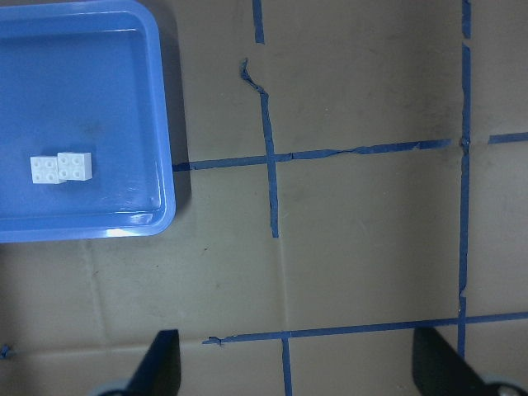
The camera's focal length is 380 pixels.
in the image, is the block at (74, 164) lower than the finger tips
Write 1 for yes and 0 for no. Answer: 0
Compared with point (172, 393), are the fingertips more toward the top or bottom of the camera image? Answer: top
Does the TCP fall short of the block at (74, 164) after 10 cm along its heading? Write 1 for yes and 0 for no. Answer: 1
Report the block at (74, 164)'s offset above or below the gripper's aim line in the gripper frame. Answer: up: 7.1 cm
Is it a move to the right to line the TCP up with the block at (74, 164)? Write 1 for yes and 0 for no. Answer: 0
